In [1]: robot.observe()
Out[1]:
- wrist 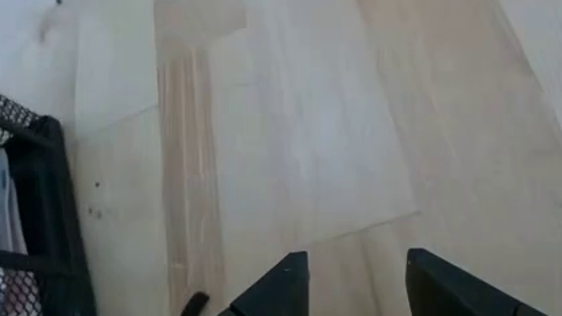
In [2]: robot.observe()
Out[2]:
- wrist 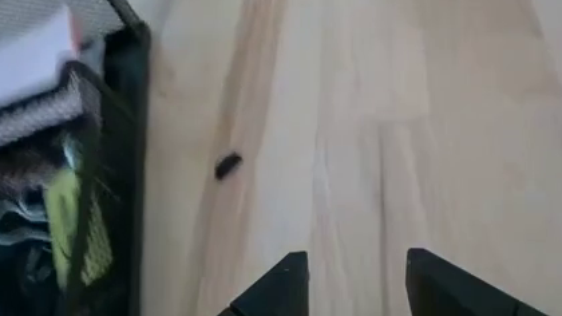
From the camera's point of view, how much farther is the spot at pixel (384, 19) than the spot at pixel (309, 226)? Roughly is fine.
5 cm.

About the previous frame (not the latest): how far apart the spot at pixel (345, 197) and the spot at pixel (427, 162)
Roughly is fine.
3 cm.

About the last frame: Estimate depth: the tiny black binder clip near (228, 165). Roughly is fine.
18 cm.

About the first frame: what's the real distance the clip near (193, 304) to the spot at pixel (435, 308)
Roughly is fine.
9 cm.

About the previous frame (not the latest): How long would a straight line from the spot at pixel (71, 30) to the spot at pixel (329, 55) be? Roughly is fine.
15 cm.

